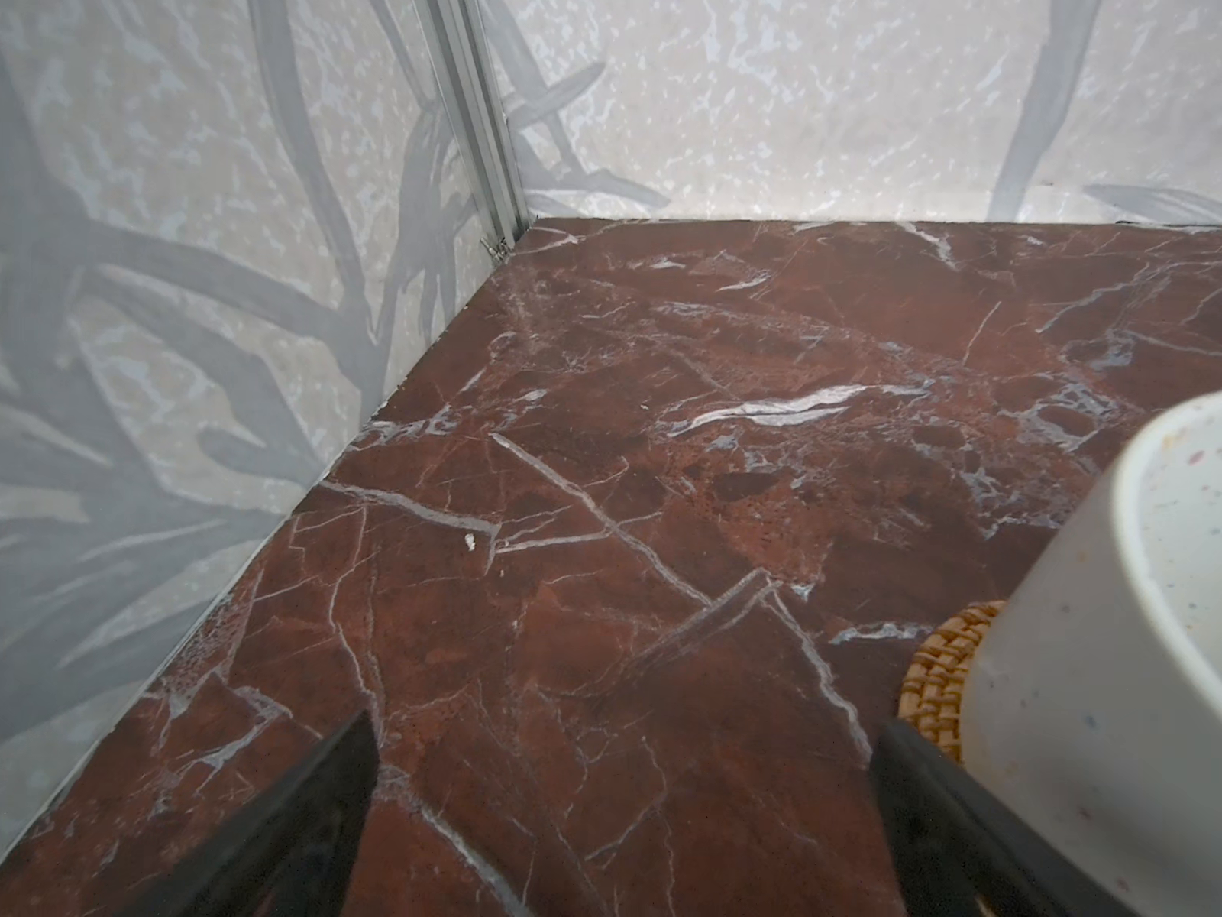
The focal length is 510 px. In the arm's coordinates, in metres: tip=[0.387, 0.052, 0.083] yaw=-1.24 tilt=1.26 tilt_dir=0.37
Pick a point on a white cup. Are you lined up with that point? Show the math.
White cup: at (1161, 636)
Going straight down, the gripper lands at: (653, 841)
Error right in the image ≈ 0.078 m
Error up in the image ≈ 0.001 m
Image right, in the arm's axes = (cos(yaw), sin(yaw)) = (cos(-1.24), sin(-1.24)) = (0.325, -0.946)
Image up, in the arm's axes = (-sin(yaw), cos(yaw)) = (0.946, 0.325)
Move = error right * image right + error up * image up = 0.078 * (0.325, -0.946) + 0.001 * (0.946, 0.325) = (0.026, -0.073) m
Goal = tip + move = (0.387, 0.052) + (0.026, -0.073) = (0.413, -0.021) m
Distance to move = sqrt(0.026^2 + (-0.073)^2) = 0.077 m
Lined up (within 0.02 m)? 0.077 >= 0.02, so no
